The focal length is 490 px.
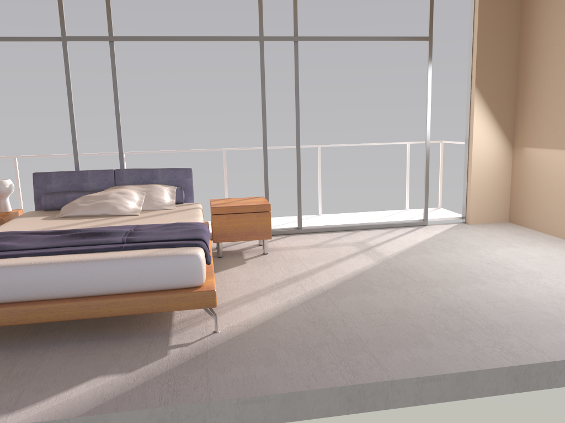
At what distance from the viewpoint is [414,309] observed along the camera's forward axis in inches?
145

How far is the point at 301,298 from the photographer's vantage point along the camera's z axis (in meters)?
3.97

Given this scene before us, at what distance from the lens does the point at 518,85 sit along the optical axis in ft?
20.6

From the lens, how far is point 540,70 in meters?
5.85

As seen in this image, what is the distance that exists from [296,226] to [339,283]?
2.16m

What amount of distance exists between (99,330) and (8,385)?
30.3 inches

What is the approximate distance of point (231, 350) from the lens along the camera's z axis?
122 inches

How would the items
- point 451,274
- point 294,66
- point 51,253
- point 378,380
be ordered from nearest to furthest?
point 378,380 → point 51,253 → point 451,274 → point 294,66

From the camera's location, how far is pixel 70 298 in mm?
3225

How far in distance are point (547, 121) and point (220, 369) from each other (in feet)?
16.3

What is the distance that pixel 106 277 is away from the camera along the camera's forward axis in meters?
3.21

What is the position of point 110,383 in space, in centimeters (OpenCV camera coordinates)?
(-97, 97, 274)

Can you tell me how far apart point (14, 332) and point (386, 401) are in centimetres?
260

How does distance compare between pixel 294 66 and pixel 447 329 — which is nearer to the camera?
pixel 447 329

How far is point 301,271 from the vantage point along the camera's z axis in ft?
15.4

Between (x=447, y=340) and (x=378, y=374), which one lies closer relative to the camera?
(x=378, y=374)

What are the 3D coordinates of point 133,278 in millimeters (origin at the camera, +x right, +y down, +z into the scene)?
(-991, 449, 3249)

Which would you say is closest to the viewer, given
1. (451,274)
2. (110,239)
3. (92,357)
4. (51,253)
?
(92,357)

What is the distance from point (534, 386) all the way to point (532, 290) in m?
1.35

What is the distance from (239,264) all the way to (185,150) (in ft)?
7.46

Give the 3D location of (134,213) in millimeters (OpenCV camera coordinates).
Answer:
(-1441, 19, 4760)

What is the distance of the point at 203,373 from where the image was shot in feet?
9.28
